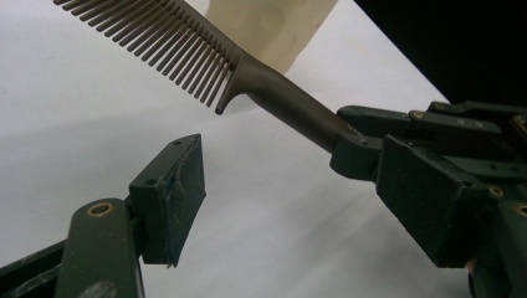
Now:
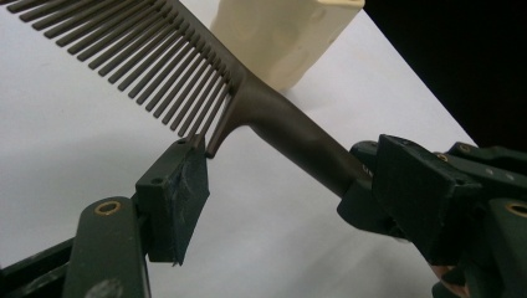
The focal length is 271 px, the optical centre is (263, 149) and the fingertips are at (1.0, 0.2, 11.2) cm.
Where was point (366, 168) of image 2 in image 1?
[350, 126]
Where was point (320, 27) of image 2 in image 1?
[304, 10]
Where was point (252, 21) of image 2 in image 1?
[242, 9]
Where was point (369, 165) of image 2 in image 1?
[354, 124]
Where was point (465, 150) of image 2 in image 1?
[440, 107]
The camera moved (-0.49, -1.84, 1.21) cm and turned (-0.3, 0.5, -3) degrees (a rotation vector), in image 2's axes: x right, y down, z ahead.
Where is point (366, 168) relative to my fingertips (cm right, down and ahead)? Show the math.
Same point in image 1: (350, 126)
Lens distortion: small
Without the rotation = (350, 126) rotated by (0.3, -0.5, 3) degrees = (349, 129)
Disparity in y = 129 - 168 = -39 px
Pixels from centre = 129 - 149 = -20 px
Depth = (focal length * move down - pixels from centre * move ahead) / disparity = (271 * (-1.84) - (-20) * 1.21) / (-39) = (-498.64 - (-24.2)) / (-39) = -474.44 / (-39) = 12.2 cm
Right of the camera = (x - centre x) * depth / focal length = (366 - 263) * 12.2 / 271 = 4.6 cm
Down from the camera = (y - centre y) * depth / focal length = (168 - 149) * 12.2 / 271 = 0.9 cm
From the fingertips = (right, down, depth) - fingertips = (4.6, 0.9, 12.2) - (1.0, 0.2, 11.2) = (3.6, 0.7, 1.0) cm
Would closing now pinch that exact spot? maybe
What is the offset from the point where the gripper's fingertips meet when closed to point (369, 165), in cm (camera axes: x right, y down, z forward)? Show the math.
Same point in image 1: (354, 124)
Lens distortion: small
Without the rotation = (354, 124) rotated by (0.3, -0.5, 3) degrees = (353, 127)
Disparity in y = 127 - 165 = -38 px
Pixels from centre = 127 - 149 = -22 px
Depth = (focal length * move down - pixels from centre * move ahead) / disparity = (271 * (-1.84) - (-22) * 1.21) / (-38) = (-498.64 - (-26.62)) / (-38) = -472.02 / (-38) = 12.4 cm
Right of the camera = (x - centre x) * depth / focal length = (369 - 263) * 12.4 / 271 = 4.9 cm
Down from the camera = (y - centre y) * depth / focal length = (165 - 149) * 12.4 / 271 = 0.7 cm
From the fingertips = (right, down, depth) - fingertips = (4.9, 0.7, 12.4) - (1.0, 0.2, 11.2) = (3.9, 0.5, 1.2) cm
Would closing now pinch that exact spot? maybe
